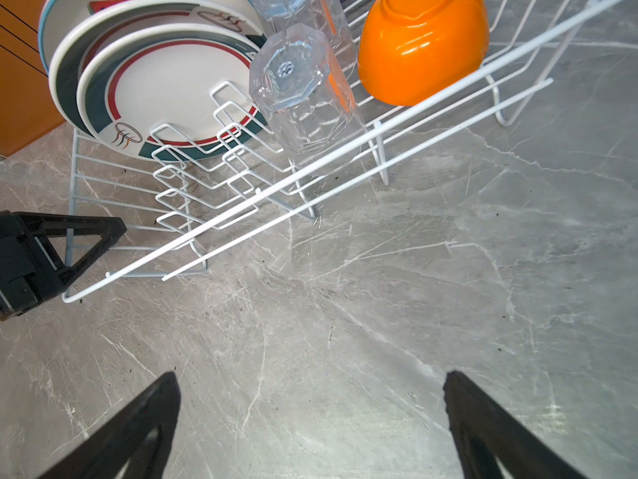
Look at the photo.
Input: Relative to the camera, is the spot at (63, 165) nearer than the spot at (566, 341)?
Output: No
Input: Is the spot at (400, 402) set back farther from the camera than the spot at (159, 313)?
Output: No
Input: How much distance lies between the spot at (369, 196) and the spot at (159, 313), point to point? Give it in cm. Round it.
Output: 29 cm
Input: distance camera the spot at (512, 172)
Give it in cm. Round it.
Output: 23 cm
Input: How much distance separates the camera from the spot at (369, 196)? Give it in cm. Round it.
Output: 27 cm
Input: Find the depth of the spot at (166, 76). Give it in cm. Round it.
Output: 23 cm
